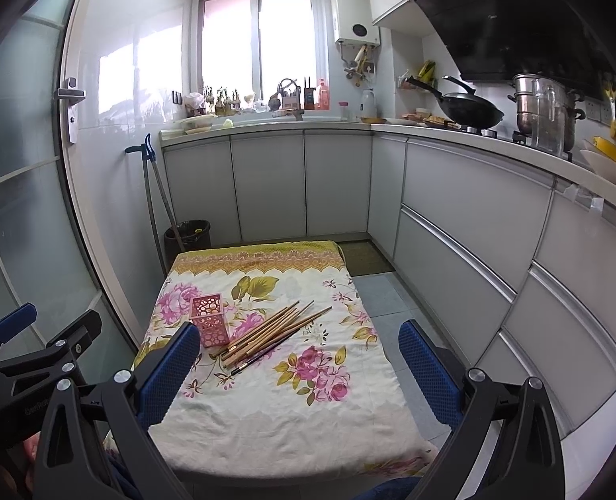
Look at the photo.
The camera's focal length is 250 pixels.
Question: How far into the scene is the spot at pixel (414, 429), counting from the camera?
(A) 17.8cm
(B) 54.8cm
(C) 31.2cm
(D) 10.1cm
Answer: C

Question: Which has the larger depth value, the spot at pixel (153, 332) or the spot at pixel (179, 148)?
(A) the spot at pixel (153, 332)
(B) the spot at pixel (179, 148)
Answer: B

Question: Let me know the depth of the spot at pixel (426, 82).
(A) 123.2cm
(B) 69.5cm
Answer: A

Question: Give the depth of the spot at pixel (407, 72) relative to the camera.
(A) 123.7cm
(B) 61.7cm
Answer: A

Question: distance from camera to the spot at pixel (362, 78)?
(A) 259.3cm
(B) 90.9cm
(C) 53.8cm
(D) 153.5cm
Answer: D

Question: What distance is the spot at pixel (142, 109) from the camera at?
(A) 55.1cm
(B) 36.3cm
(C) 83.5cm
Answer: C

